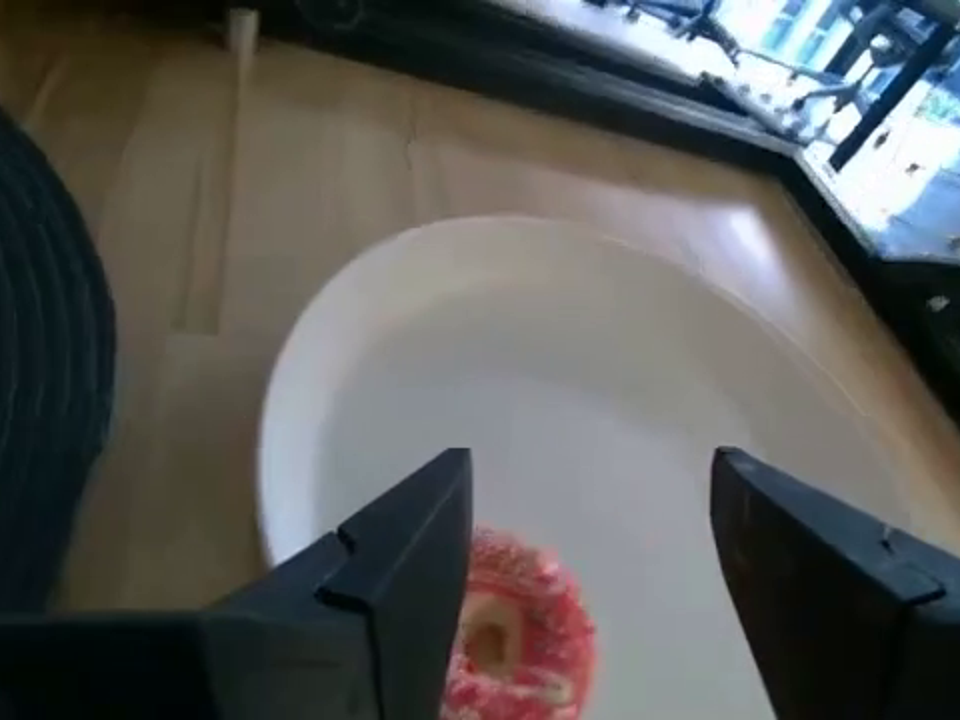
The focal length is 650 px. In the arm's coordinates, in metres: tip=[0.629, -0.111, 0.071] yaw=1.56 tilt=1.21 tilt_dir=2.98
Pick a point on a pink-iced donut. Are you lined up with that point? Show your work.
Pink-iced donut: at (511, 631)
Going straight down, the gripper lands at: (502, 605)
Error right in the picture ≈ 0.003 m
Error up in the picture ≈ -0.004 m
Picture right, in the arm's axes = (cos(yaw), sin(yaw)) = (cos(1.56), sin(1.56)) = (0.011, 1.000)
Picture up, in the arm's axes = (-sin(yaw), cos(yaw)) = (-1.000, 0.011)
Move = error right × picture right + error up × picture up = 0.003 × (0.011, 1.000) + (-0.004) × (-1.000, 0.011) = (0.004, 0.003) m
New position = tip + move = (0.629, -0.111) + (0.004, 0.003) = (0.633, -0.108) m
Length of the move = √(0.004² + 0.003²) = 0.005 m
Lined up (within 0.02 m)? 0.005 < 0.02, so yes
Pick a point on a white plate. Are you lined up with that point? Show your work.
White plate: at (547, 381)
Going straight down, the gripper lands at: (502, 605)
Error right in the picture ≈ 0.014 m
Error up in the picture ≈ 0.082 m
Picture right, in the arm's axes = (cos(yaw), sin(yaw)) = (cos(1.56), sin(1.56)) = (0.011, 1.000)
Picture up, in the arm's axes = (-sin(yaw), cos(yaw)) = (-1.000, 0.011)
Move = error right × picture right + error up × picture up = 0.014 × (0.011, 1.000) + 0.082 × (-1.000, 0.011) = (-0.082, 0.015) m
New position = tip + move = (0.629, -0.111) + (-0.082, 0.015) = (0.547, -0.096) m
Length of the move = √((-0.082)² + 0.015²) = 0.083 m
Lined up (within 0.02 m)? 0.083 ≥ 0.02, so no
